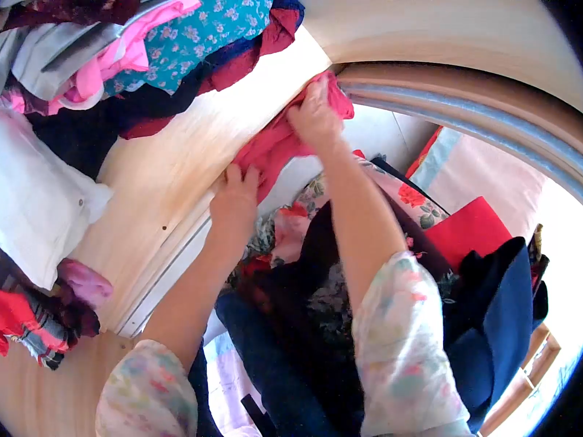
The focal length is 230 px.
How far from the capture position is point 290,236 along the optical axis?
0.56 metres

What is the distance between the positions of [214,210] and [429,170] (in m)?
0.58

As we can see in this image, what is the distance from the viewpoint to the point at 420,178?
1.849 feet

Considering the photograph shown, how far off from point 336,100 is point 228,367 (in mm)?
806

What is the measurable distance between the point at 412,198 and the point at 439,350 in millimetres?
371

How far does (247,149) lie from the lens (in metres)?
0.34

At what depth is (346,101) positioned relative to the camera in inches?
14.96

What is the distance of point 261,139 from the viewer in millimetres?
339

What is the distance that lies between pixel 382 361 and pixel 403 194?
0.39 metres

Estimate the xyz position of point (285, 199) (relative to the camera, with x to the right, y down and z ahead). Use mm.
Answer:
(-16, -51, 596)

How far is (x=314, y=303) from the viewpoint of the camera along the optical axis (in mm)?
380

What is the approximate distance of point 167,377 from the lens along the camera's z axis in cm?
15.3

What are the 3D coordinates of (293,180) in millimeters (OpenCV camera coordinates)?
(7, -100, 595)

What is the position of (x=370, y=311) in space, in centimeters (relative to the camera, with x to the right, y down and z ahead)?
(7.1, 8.2, 17.9)

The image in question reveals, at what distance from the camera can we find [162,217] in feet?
1.11

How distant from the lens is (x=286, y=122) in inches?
13.30
